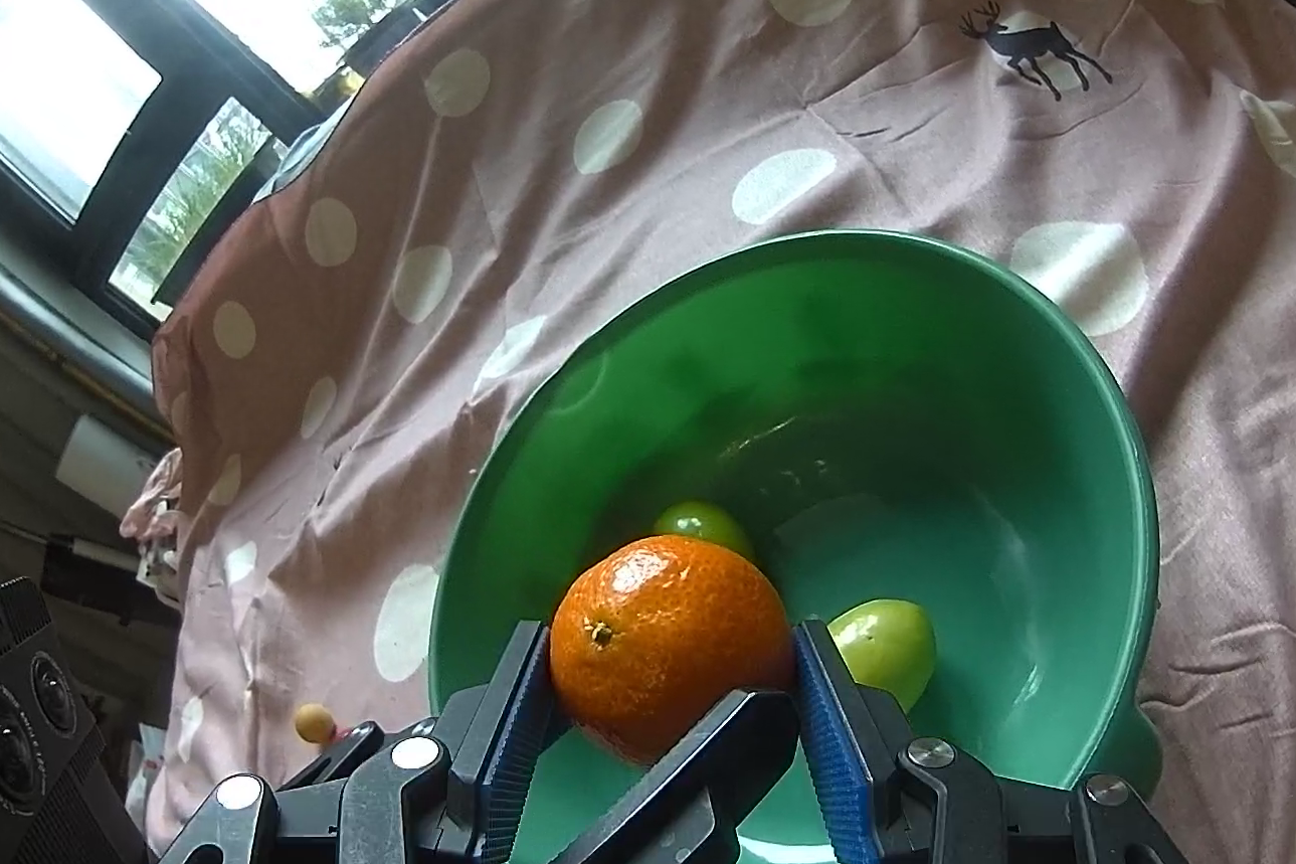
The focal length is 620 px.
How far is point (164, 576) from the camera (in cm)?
68.0
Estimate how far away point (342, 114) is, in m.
0.494
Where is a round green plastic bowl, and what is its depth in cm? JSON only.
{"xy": [905, 424], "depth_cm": 20.9}
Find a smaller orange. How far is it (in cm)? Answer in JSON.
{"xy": [671, 624], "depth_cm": 10.1}
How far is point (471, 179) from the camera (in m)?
0.477
